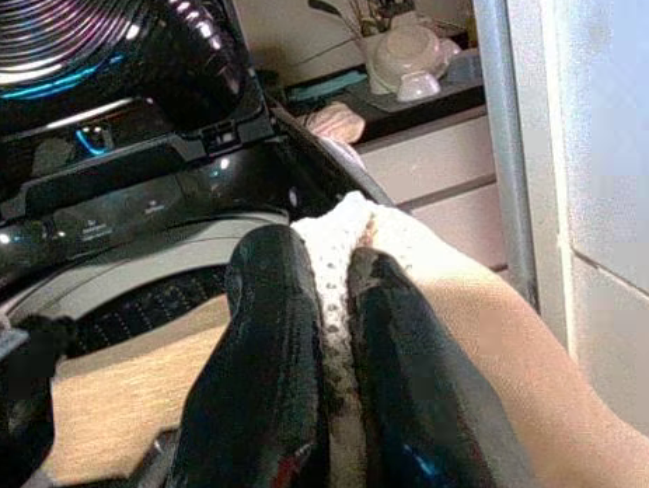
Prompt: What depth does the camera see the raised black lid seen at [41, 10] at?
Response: Roughly 64.7 centimeters.

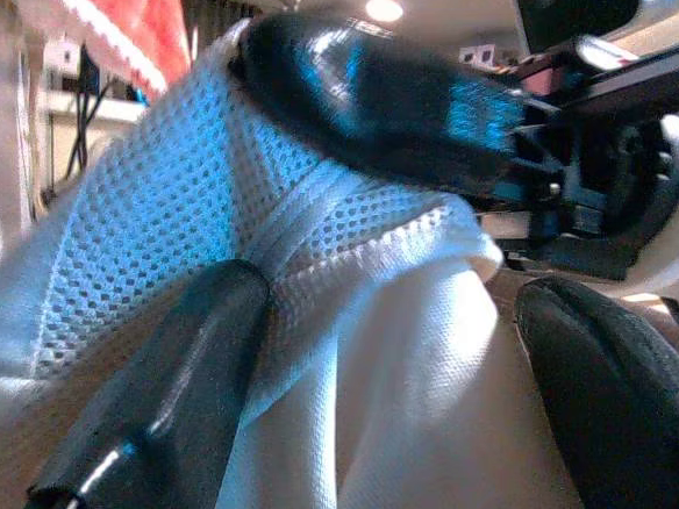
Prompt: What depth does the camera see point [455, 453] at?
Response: Roughly 8.4 centimeters.

